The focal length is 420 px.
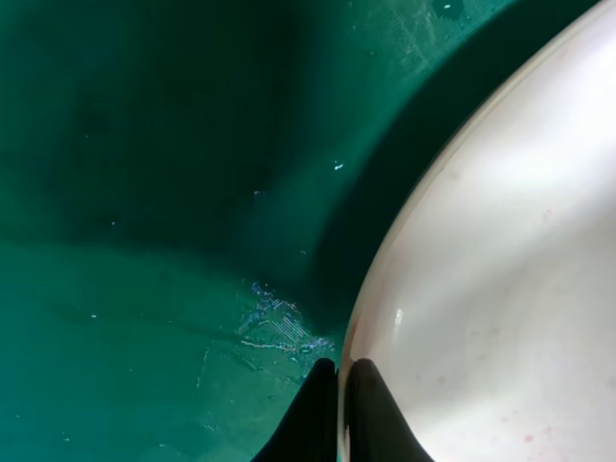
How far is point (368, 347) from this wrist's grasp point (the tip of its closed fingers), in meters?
0.01

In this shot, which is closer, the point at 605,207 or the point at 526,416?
the point at 605,207

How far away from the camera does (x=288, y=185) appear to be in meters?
0.09

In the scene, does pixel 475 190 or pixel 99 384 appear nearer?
pixel 475 190

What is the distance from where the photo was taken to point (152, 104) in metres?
0.08

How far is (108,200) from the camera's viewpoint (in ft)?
0.29

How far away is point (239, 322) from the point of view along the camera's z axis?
0.335 ft

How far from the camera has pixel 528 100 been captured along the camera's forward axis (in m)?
0.08

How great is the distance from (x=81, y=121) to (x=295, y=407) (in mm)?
65

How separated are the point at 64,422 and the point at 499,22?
14.0cm

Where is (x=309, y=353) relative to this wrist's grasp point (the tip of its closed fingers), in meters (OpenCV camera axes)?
(-0.007, -0.003, 0.012)

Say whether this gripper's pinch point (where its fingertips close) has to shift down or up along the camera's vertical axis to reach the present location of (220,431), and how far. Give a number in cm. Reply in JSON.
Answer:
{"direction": "down", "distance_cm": 2.2}

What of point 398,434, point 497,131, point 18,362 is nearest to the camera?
point 398,434

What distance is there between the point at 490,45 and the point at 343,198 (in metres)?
0.04

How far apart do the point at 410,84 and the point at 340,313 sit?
0.06 metres

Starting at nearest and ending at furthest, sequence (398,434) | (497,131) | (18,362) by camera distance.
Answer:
(398,434)
(497,131)
(18,362)

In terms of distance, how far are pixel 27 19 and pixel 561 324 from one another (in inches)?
5.20

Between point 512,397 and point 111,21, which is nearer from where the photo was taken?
point 111,21

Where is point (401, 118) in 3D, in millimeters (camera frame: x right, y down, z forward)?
(19, -22, 82)

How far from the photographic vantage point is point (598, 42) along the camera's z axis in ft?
0.25

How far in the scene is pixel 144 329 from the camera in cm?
10.2

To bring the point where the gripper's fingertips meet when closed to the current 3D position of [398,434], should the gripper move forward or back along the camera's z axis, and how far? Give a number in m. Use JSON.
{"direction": "back", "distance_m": 0.034}

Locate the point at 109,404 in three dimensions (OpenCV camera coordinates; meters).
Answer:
(-0.051, 0.045, 0.112)

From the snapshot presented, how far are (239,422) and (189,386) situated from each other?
0.060ft

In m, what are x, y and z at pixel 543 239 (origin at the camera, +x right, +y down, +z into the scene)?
(0.055, 0.002, 0.093)

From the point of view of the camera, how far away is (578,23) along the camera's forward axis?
2.99 inches

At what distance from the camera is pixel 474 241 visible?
9.3 cm
